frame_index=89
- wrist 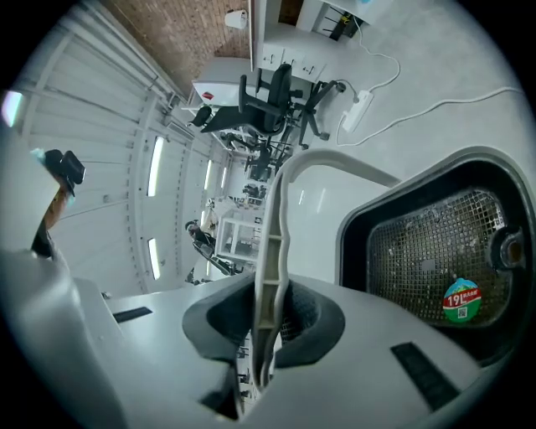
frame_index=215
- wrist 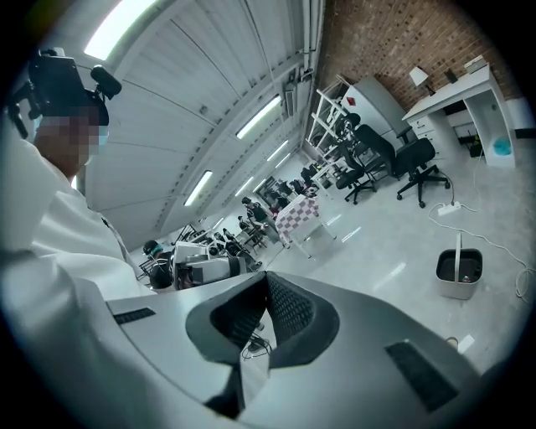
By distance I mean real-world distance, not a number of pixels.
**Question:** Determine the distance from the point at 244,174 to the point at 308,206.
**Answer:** 11.2 feet

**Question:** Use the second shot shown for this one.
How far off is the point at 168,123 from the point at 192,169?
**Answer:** 3.8 feet

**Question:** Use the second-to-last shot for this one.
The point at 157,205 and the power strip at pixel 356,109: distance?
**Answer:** 13.2 feet

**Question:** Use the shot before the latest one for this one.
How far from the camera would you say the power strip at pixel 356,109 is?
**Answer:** 1.4 feet

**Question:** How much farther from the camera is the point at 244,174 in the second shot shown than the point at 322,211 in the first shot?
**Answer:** 12.5 feet

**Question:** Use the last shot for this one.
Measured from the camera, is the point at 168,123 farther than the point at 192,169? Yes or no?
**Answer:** No

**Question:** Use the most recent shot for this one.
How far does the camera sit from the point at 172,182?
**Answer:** 7.9 feet

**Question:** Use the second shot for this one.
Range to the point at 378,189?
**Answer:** 5.6 feet

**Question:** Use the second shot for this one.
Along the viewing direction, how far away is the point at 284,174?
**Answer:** 15.5 feet

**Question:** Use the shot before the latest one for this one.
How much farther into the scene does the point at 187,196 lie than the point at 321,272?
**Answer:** 10.6 feet

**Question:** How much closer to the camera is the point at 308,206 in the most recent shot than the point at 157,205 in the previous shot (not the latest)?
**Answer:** 3.2 feet

